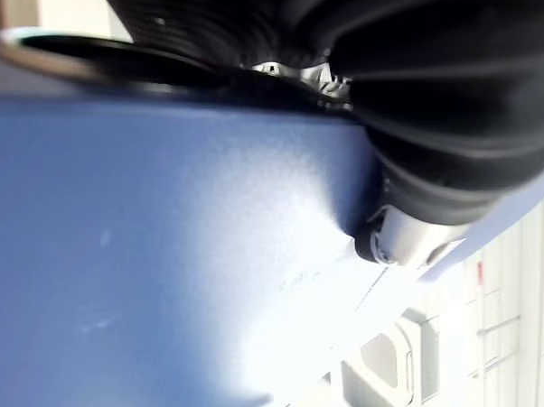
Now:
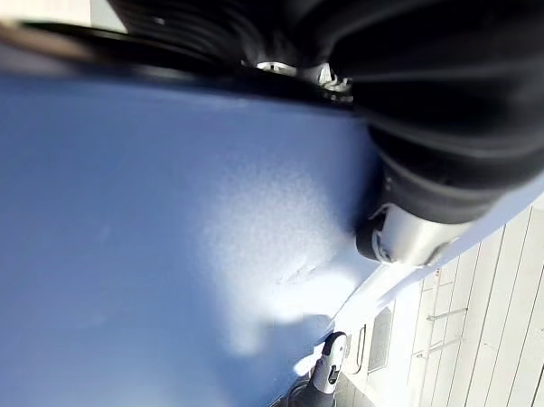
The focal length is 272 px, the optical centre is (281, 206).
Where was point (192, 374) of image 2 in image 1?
out of view
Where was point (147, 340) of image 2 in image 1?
out of view
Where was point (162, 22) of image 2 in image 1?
on the gripper
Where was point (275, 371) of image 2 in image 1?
out of view
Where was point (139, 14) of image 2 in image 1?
on the gripper
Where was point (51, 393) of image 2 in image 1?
out of view
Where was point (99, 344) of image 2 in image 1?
out of view
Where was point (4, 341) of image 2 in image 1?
out of view
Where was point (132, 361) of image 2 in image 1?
out of view
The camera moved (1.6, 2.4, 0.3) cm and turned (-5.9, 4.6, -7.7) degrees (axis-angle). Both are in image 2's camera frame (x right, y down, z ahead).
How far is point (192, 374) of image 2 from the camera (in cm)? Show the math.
In image 1: out of view, so can't triangulate
Estimated depth ≈ 12.0 cm
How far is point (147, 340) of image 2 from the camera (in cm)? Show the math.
In image 1: out of view, so can't triangulate
Estimated depth ≈ 9.4 cm
